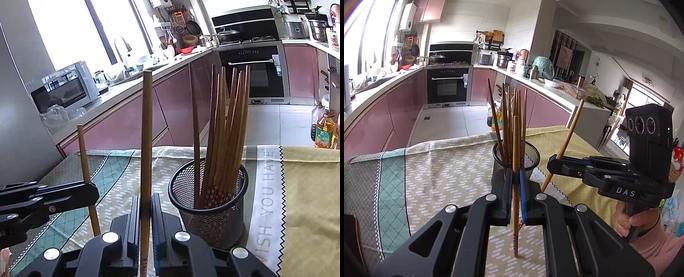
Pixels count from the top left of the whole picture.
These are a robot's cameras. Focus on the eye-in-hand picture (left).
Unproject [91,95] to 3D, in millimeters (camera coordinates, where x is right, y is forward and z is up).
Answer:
(-427, 964, 246)

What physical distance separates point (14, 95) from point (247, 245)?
71.1 cm

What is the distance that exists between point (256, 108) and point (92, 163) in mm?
2162

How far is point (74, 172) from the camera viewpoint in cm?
50.0

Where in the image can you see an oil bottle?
(323, 129)

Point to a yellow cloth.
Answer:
(332, 219)

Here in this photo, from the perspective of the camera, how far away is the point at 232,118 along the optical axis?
8.16 inches

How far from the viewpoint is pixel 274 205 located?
0.240m

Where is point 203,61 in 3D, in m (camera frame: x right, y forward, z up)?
(0.387, 1.943, 0.841)

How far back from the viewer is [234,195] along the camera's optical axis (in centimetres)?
19.8

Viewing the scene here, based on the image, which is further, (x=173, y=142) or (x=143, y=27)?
(x=143, y=27)

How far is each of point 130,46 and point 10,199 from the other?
1.544 metres

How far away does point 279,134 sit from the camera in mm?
1588

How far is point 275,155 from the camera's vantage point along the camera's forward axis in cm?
31.7

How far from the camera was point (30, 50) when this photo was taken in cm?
96.6

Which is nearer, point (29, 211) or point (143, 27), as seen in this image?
point (29, 211)

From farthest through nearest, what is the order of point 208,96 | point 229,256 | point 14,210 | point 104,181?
point 208,96 > point 104,181 > point 14,210 > point 229,256

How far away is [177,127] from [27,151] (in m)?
1.115

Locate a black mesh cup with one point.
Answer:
[212,227]

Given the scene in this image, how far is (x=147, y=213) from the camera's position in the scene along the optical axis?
0.106 meters
